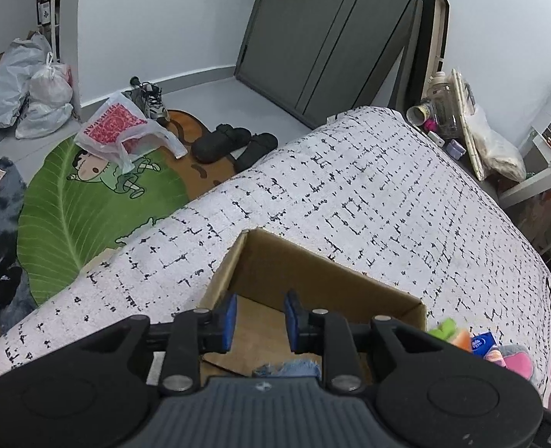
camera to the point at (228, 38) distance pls 125.1 centimeters
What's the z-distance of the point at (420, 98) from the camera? 72.9 centimeters
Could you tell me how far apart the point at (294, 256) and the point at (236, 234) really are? 10.8 centimeters
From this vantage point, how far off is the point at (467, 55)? 77.4 centimeters
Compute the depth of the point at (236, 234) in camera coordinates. 29.3 centimeters
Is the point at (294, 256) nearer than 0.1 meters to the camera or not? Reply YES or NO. NO
